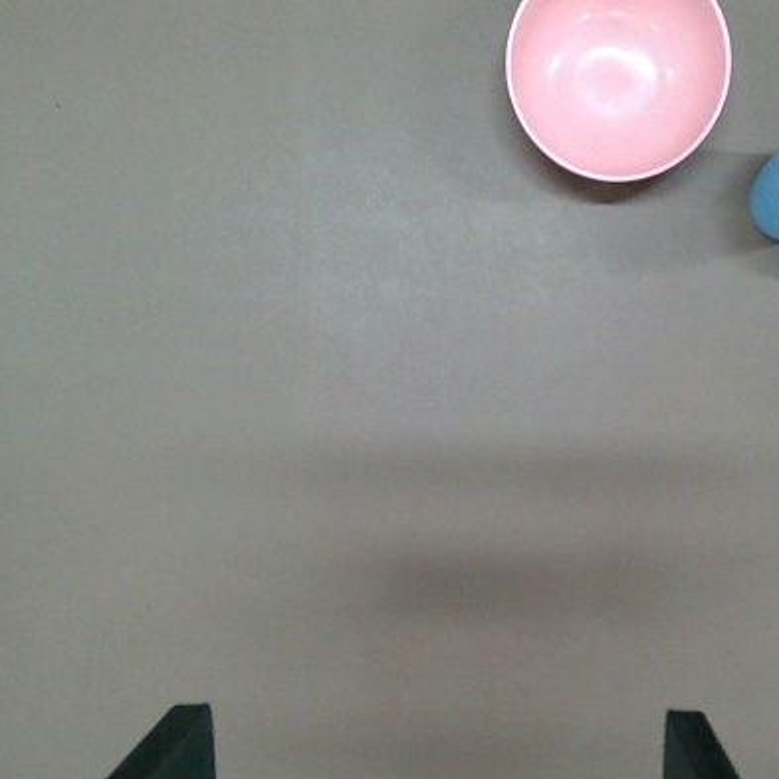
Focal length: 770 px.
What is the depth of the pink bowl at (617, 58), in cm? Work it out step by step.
Real size ≈ 13.2 cm
Edge pixels: (508, 75), (728, 75)
Size in pixels = 728 - 508 = 220 px
Depth = focal length · real size / size in pixels = 770 · 13.2 / 220 = 46.2 cm
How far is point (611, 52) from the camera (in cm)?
48.7
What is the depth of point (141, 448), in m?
0.534
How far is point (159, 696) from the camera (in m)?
0.564
